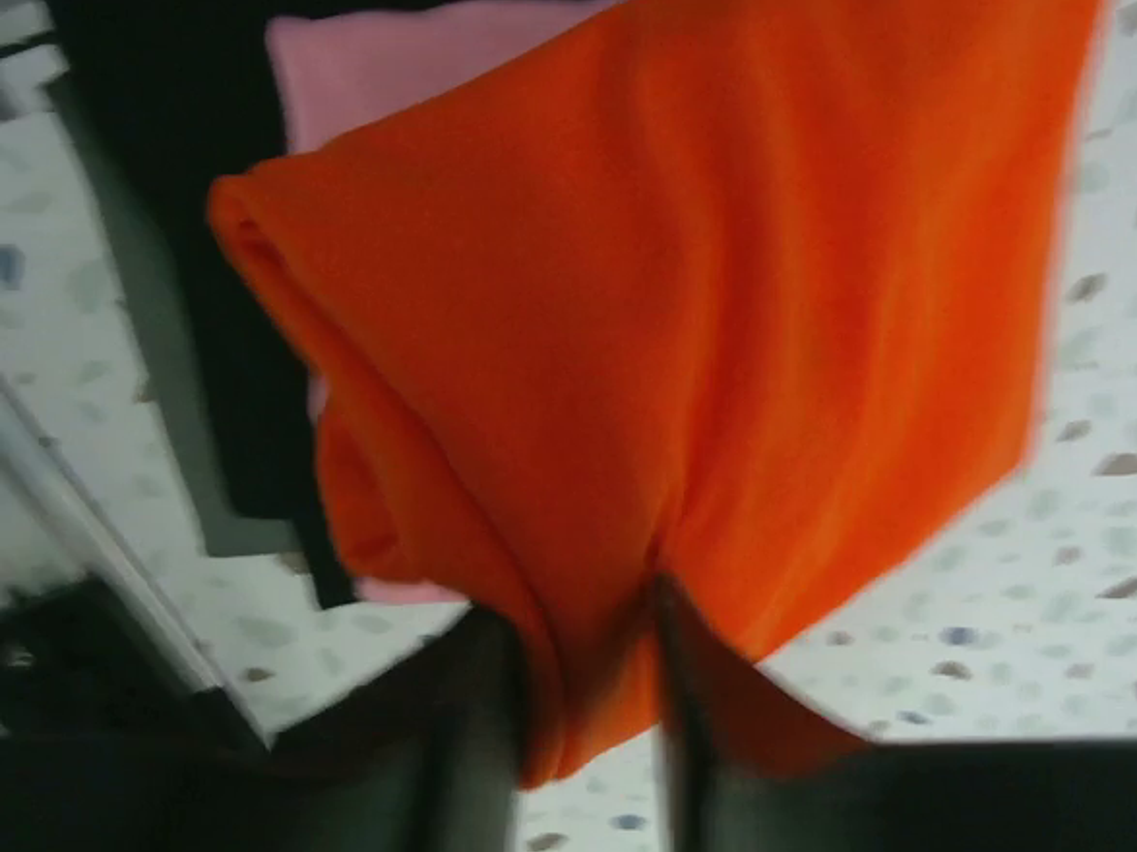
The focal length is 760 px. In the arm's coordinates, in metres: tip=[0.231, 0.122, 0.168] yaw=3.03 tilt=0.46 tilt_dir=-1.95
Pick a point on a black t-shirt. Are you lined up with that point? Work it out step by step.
Black t-shirt: pixel (165, 202)
Going straight down, the gripper lands at: (590, 584)
Offset right in the image ≈ -0.117 m
Offset up in the image ≈ 0.063 m
Image right, in the arm's axes = (cos(yaw), sin(yaw)) = (cos(3.03), sin(3.03)) = (-0.994, 0.111)
Image up, in the arm's axes = (-sin(yaw), cos(yaw)) = (-0.111, -0.994)
Move = offset right * image right + offset up * image up = -0.117 * (-0.994, 0.111) + 0.063 * (-0.111, -0.994) = (0.109, -0.076) m
Target = tip + move = (0.231, 0.122) + (0.109, -0.076) = (0.340, 0.046) m
Length of the move = sqrt(0.109^2 + (-0.076)^2) = 0.133 m
Lined up (within 0.02 m)? 0.133 >= 0.02, so no
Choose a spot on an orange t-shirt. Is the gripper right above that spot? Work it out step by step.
Orange t-shirt: pixel (737, 318)
Going straight down, the gripper lands at: (590, 584)
Offset right in the image ≈ 0.035 m
Offset up in the image ≈ 0.045 m
Image right, in the arm's axes = (cos(yaw), sin(yaw)) = (cos(3.03), sin(3.03)) = (-0.994, 0.111)
Image up, in the arm's axes = (-sin(yaw), cos(yaw)) = (-0.111, -0.994)
Move = offset right * image right + offset up * image up = 0.035 * (-0.994, 0.111) + 0.045 * (-0.111, -0.994) = (-0.040, -0.041) m
Target = tip + move = (0.231, 0.122) + (-0.040, -0.041) = (0.191, 0.081) m
Length of the move = sqrt((-0.040)^2 + (-0.041)^2) = 0.057 m
Lined up (within 0.02 m)? 0.057 >= 0.02, so no
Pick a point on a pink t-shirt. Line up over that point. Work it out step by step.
Pink t-shirt: pixel (398, 57)
Going straight down, the gripper lands at: (590, 584)
Offset right in the image ≈ -0.040 m
Offset up in the image ≈ 0.101 m
Image right, in the arm's axes = (cos(yaw), sin(yaw)) = (cos(3.03), sin(3.03)) = (-0.994, 0.111)
Image up, in the arm's axes = (-sin(yaw), cos(yaw)) = (-0.111, -0.994)
Move = offset right * image right + offset up * image up = -0.040 * (-0.994, 0.111) + 0.101 * (-0.111, -0.994) = (0.029, -0.105) m
Target = tip + move = (0.231, 0.122) + (0.029, -0.105) = (0.260, 0.017) m
Length of the move = sqrt(0.029^2 + (-0.105)^2) = 0.109 m
Lined up before moving (within 0.02 m)? 0.109 >= 0.02, so no
